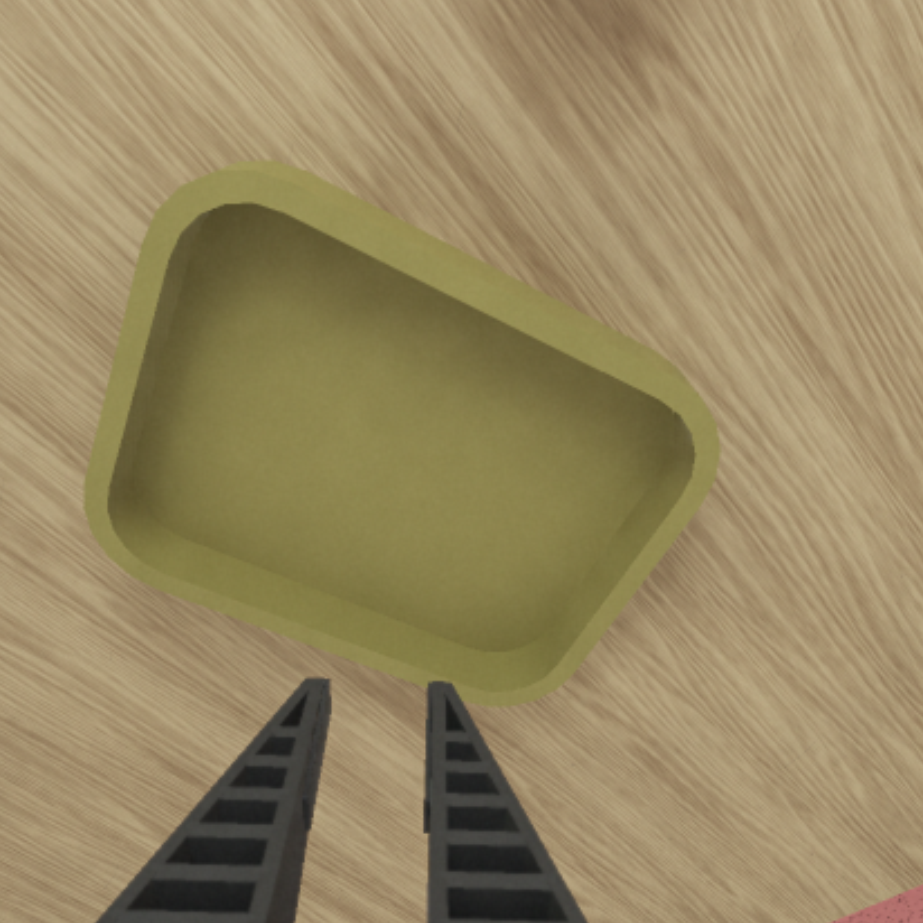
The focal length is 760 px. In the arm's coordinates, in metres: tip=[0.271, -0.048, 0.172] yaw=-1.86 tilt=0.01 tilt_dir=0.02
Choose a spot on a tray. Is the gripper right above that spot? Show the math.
Tray: at (384, 440)
Going straight down, the gripper lands at: (404, 465)
Offset right in the image ≈ -0.007 m
Offset up in the image ≈ 0.009 m
Image right, in the arm's axes = (cos(yaw), sin(yaw)) = (cos(-1.86), sin(-1.86)) = (-0.285, -0.958)
Image up, in the arm's axes = (-sin(yaw), cos(yaw)) = (0.958, -0.285)
Move = offset right * image right + offset up * image up = -0.007 * (-0.285, -0.958) + 0.009 * (0.958, -0.285) = (0.011, 0.004) m
Target = tip + move = (0.271, -0.048) + (0.011, 0.004) = (0.282, -0.044) m
Length of the move = sqrt(0.011^2 + 0.004^2) = 0.012 m
Lined up (within 0.02 m)? 0.012 < 0.02, so yes
